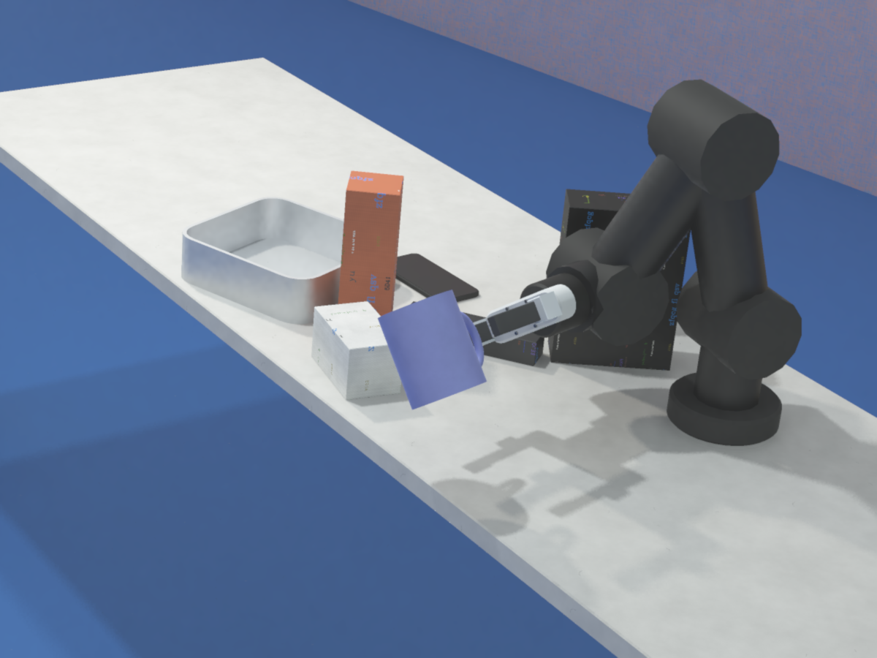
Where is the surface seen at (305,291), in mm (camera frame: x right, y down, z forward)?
(-177, -50, 2715)

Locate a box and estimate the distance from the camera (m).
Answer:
(354, 351), 2.522 m

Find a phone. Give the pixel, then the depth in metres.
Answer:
[431, 278], 2.887 metres

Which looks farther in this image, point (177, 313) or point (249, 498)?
point (177, 313)

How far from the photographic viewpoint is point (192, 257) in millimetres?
2802

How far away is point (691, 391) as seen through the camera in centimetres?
257.4

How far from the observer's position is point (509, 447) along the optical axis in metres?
2.474

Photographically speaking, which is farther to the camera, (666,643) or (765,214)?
(765,214)

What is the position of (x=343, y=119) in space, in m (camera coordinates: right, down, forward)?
(-0.160, -0.355, 3.470)

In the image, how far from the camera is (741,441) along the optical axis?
252.1 cm

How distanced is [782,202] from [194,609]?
2.525m

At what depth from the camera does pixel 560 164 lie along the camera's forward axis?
560.0 centimetres

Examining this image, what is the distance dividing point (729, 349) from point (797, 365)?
2.168 m

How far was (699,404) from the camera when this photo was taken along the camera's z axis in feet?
8.343

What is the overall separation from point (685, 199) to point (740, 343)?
198 mm

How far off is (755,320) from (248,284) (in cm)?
70.3

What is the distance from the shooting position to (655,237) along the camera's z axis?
242.9cm

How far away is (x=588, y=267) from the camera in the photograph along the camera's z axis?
2.470 m

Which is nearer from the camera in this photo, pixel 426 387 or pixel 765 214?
pixel 426 387
